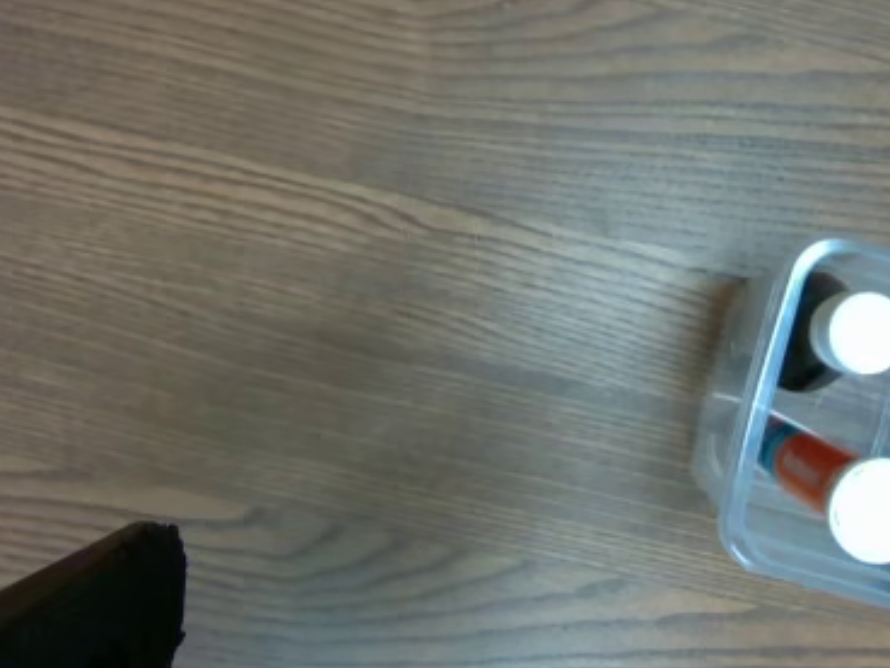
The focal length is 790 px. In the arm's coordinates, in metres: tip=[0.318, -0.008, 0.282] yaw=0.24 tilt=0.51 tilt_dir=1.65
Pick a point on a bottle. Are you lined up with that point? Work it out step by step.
Bottle: pixel (850, 334)
Where the gripper would land: (496, 385)
Error right in the picture ≈ 0.121 m
Error up in the picture ≈ 0.029 m
Picture right, in the arm's axes = (cos(yaw), sin(yaw)) = (cos(0.24), sin(0.24)) = (0.971, 0.238)
Picture up, in the arm's axes = (-sin(yaw), cos(yaw)) = (-0.238, 0.971)
Move = error right × picture right + error up × picture up = 0.121 × (0.971, 0.238) + 0.029 × (-0.238, 0.971) = (0.111, 0.057) m
New position = tip + move = (0.318, -0.008) + (0.111, 0.057) = (0.429, 0.049) m
Length of the move = √(0.111² + 0.057²) = 0.125 m
Lined up (within 0.02 m)? 0.125 ≥ 0.02, so no
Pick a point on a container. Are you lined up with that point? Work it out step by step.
Container: pixel (871, 411)
Where the gripper would land: (496, 385)
Error right in the picture ≈ 0.190 m
Error up in the picture ≈ -0.011 m
Picture right, in the arm's axes = (cos(yaw), sin(yaw)) = (cos(0.24), sin(0.24)) = (0.971, 0.238)
Picture up, in the arm's axes = (-sin(yaw), cos(yaw)) = (-0.238, 0.971)
Move = error right × picture right + error up × picture up = 0.190 × (0.971, 0.238) + (-0.011) × (-0.238, 0.971) = (0.187, 0.035) m
New position = tip + move = (0.318, -0.008) + (0.187, 0.035) = (0.505, 0.027) m
Length of the move = √(0.187² + 0.035²) = 0.190 m
Lined up (within 0.02 m)? 0.190 ≥ 0.02, so no
